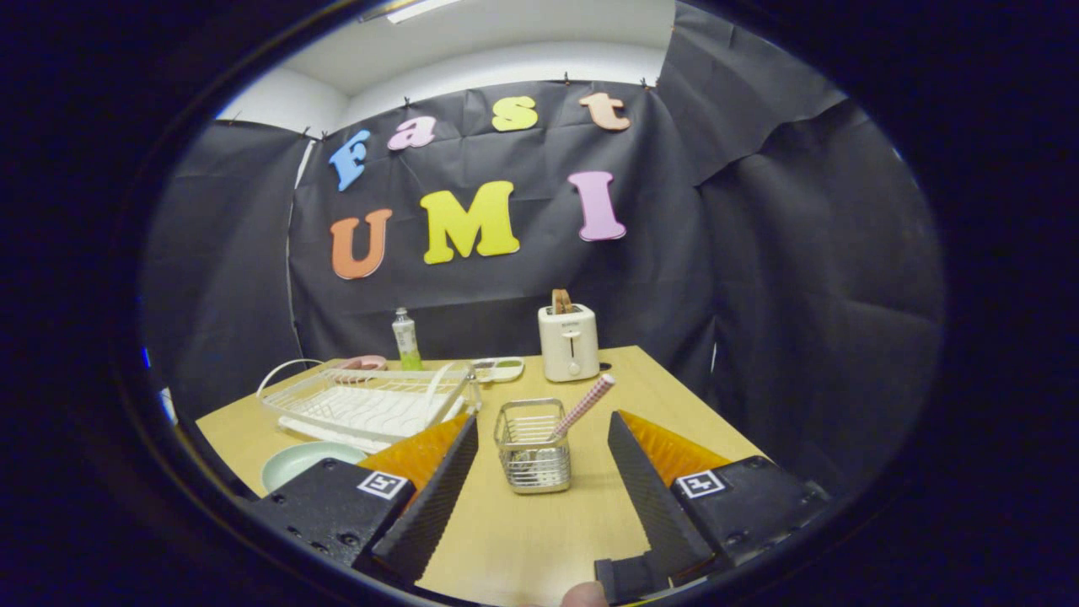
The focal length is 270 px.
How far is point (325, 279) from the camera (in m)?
0.894
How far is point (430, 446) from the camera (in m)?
0.101
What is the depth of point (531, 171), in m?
0.887
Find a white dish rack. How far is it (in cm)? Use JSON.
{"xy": [357, 407], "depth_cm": 42.9}
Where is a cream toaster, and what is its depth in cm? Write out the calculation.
Location: (567, 330)
Edges: (541, 345), (596, 339)
Size in pixels = sqrt((596 - 541)^2 + (345 - 339)^2) = 55 px
Real size: about 12.3 cm
Distance from the camera = focal length * real size / size in pixels = 270 * 12.3 / 55 = 60.4 cm
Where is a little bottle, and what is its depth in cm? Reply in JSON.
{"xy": [402, 325], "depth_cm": 66.7}
